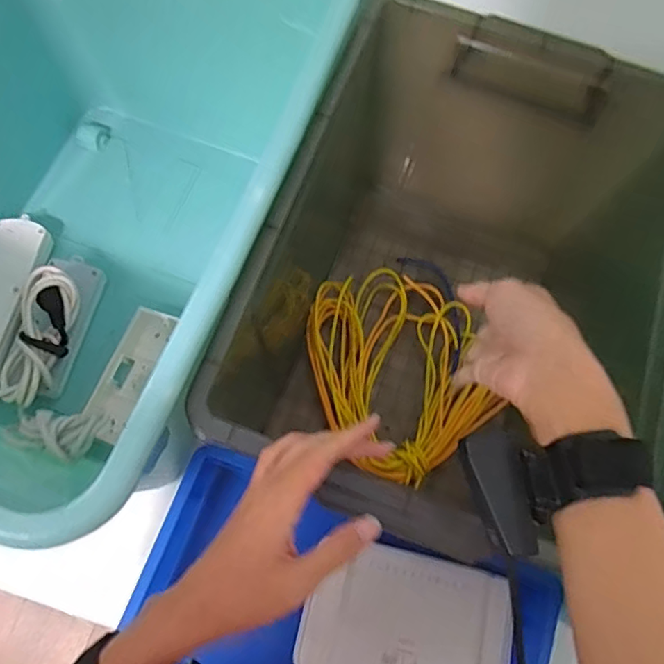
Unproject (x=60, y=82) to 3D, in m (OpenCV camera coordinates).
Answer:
(-0.383, -0.351, 0.745)

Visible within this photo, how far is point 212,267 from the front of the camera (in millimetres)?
400

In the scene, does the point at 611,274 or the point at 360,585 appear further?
the point at 611,274

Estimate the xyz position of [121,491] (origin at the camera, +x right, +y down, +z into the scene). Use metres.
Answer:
(-0.141, 0.106, 0.353)

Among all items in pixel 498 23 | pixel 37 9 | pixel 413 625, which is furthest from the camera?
pixel 37 9

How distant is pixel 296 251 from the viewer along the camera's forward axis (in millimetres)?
793

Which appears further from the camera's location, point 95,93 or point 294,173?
point 95,93

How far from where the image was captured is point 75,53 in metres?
0.74

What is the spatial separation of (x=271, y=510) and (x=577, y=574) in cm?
17.3

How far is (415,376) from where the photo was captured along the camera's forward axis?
73.4 centimetres

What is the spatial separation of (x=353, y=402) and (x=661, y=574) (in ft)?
1.50

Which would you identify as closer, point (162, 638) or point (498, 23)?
point (162, 638)

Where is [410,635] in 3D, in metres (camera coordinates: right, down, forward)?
(0.088, 0.340, 0.594)

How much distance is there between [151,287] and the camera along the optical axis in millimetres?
763

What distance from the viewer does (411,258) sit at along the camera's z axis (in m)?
0.77

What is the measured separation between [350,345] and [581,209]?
362mm

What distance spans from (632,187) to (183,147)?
0.61m

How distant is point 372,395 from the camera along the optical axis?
709mm

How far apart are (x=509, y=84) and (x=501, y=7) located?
0.97m

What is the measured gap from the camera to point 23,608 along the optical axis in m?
1.26

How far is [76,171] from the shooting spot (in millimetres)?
787

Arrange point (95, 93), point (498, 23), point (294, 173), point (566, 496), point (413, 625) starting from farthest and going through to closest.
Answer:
point (95, 93)
point (413, 625)
point (498, 23)
point (294, 173)
point (566, 496)

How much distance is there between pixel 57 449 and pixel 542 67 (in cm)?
67.7
